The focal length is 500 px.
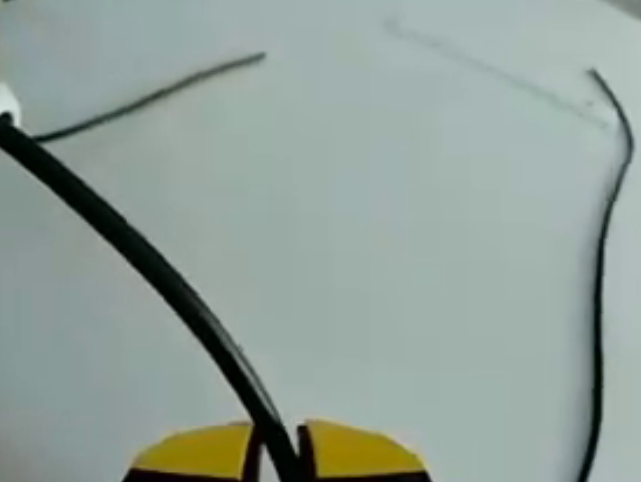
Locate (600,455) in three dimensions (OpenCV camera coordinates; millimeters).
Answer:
(165, 128, 237)

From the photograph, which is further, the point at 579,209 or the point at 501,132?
the point at 501,132

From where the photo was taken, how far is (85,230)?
0.293 meters

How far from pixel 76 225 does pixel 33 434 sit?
143 mm

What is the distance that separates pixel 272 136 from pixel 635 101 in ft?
1.630

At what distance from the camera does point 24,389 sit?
21.7 cm

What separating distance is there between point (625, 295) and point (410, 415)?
20.0 cm

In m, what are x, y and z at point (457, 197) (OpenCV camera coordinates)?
(0.104, -0.031, 0.364)

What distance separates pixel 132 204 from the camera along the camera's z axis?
1.031 ft

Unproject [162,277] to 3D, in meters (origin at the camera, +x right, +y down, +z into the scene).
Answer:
(-0.035, 0.009, 0.106)

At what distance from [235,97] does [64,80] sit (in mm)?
167

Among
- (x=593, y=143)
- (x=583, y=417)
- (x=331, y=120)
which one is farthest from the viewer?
(x=593, y=143)

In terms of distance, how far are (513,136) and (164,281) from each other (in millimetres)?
406

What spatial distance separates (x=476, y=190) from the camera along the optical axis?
1.226 feet

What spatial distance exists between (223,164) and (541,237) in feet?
0.801

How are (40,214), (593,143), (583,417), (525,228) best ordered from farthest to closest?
(593,143) → (525,228) → (40,214) → (583,417)

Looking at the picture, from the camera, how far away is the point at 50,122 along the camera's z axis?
1.173 ft

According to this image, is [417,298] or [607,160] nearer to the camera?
[417,298]

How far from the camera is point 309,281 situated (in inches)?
11.64

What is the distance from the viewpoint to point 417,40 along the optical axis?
542 mm

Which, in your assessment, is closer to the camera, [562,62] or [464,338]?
[464,338]

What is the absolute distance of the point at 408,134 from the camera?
1.340ft

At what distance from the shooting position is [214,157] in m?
0.355
